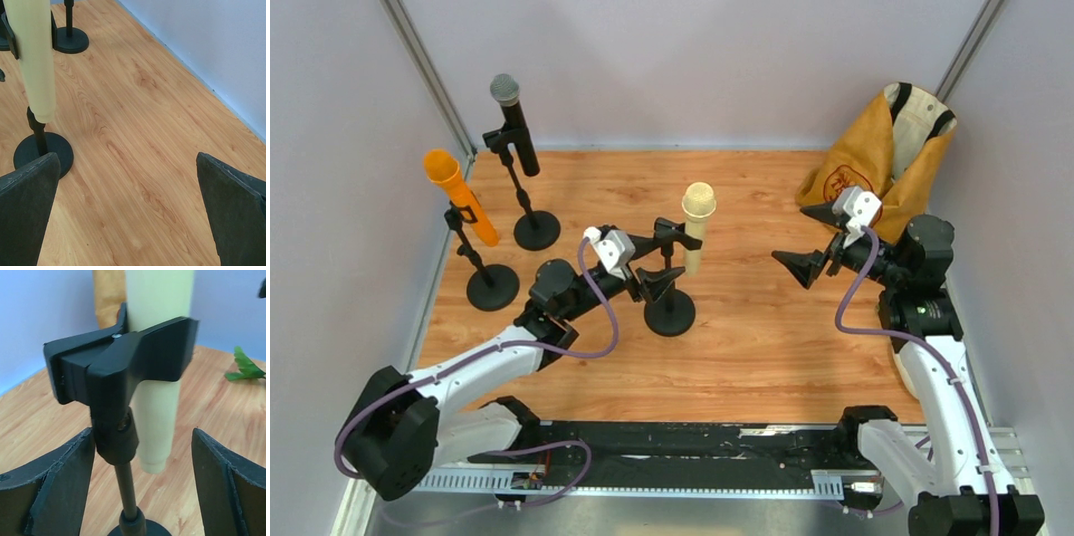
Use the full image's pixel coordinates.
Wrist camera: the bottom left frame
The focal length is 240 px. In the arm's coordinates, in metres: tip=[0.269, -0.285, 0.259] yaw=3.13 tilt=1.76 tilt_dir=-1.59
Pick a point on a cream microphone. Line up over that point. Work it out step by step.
Cream microphone: at (154, 417)
Spot straight below the gripper: (142, 433)
Gap right in the image ≈ 0.008 m
Gap up in the image ≈ 0.011 m
Image right, in the arm's axes = (cos(yaw), sin(yaw)) = (cos(3.13), sin(3.13)) = (-1.000, 0.012)
Image up, in the arm's axes = (-sin(yaw), cos(yaw)) = (-0.012, -1.000)
Move = gap right × image right + gap up × image up = 0.008 × (-1.000, 0.012) + 0.011 × (-0.012, -1.000) = (-0.008, -0.011) m
Target = tip + move = (0.269, -0.285) + (-0.008, -0.011) = (0.261, -0.296) m
Length of the move = √((-0.008)² + (-0.011)²) = 0.014 m
Lined up before the move (within 0.02 m)? 0.014 < 0.02, so yes
